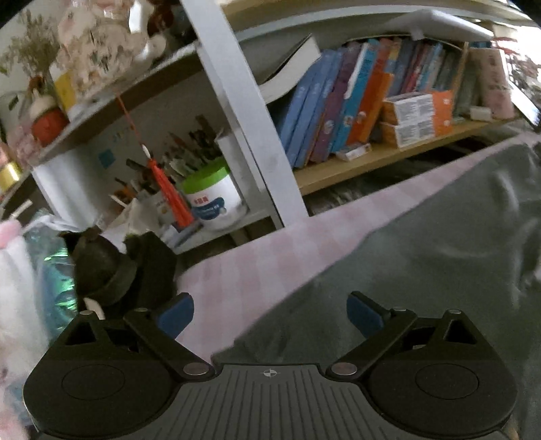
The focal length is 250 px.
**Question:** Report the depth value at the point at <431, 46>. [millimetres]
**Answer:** Around 314 millimeters.

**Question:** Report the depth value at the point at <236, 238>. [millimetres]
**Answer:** Around 423 millimeters.

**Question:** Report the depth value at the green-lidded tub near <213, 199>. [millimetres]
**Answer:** Around 401 millimeters.

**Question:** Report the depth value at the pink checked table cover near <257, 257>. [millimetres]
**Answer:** Around 338 millimeters.

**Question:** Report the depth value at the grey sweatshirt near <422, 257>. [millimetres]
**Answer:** Around 213 millimeters.

